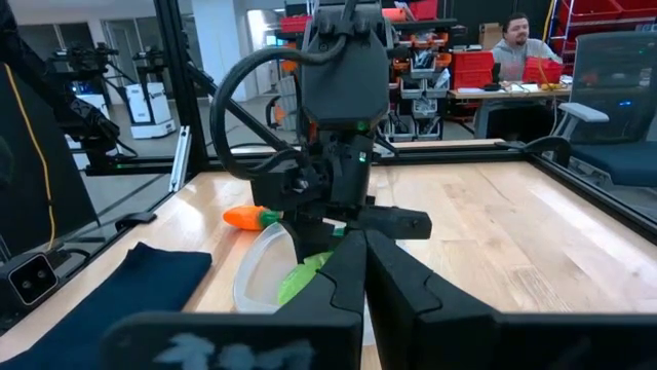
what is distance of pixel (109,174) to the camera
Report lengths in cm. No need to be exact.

82

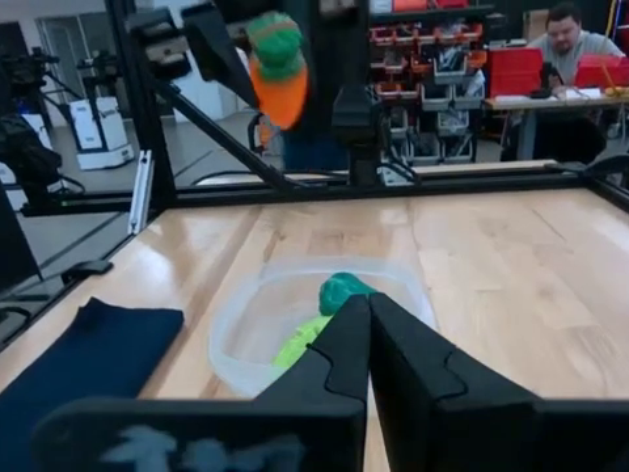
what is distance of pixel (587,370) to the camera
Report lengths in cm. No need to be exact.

33

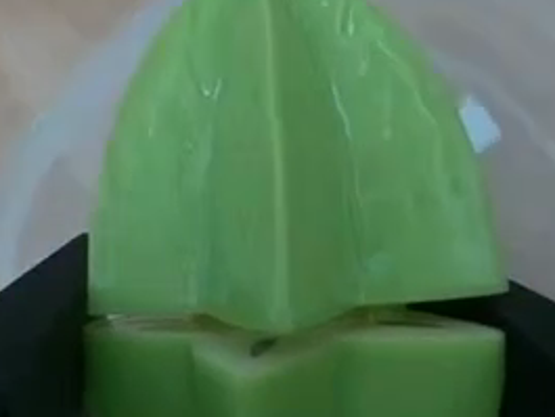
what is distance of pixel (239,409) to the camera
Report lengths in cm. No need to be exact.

8

